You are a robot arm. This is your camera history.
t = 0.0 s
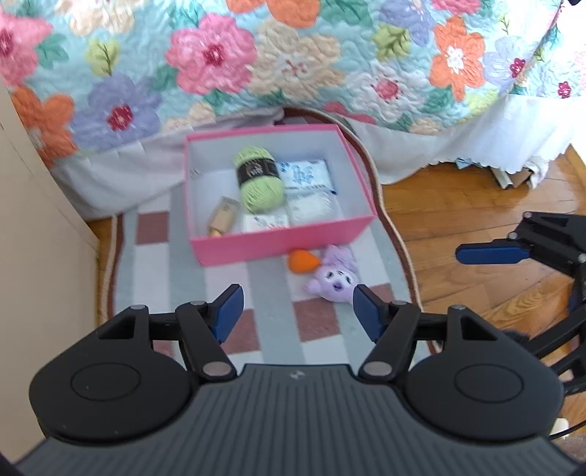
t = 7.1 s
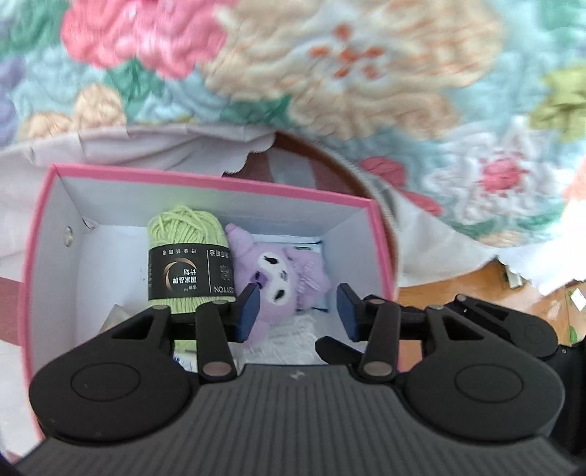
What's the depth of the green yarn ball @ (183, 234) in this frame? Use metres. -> 0.207m.
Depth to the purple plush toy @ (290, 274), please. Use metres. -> 0.251m.
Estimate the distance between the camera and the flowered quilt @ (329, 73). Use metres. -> 0.140m.
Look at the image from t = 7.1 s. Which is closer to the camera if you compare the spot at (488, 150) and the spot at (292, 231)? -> The spot at (488, 150).
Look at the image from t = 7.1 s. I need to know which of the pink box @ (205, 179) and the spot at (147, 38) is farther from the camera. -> The pink box @ (205, 179).
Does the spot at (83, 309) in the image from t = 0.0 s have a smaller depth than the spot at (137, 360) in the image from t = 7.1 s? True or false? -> False.
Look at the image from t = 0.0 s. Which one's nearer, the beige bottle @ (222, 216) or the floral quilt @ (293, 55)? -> The floral quilt.
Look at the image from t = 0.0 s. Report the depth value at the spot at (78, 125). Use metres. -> 0.304m.
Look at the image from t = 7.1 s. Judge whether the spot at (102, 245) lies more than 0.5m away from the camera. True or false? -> False.
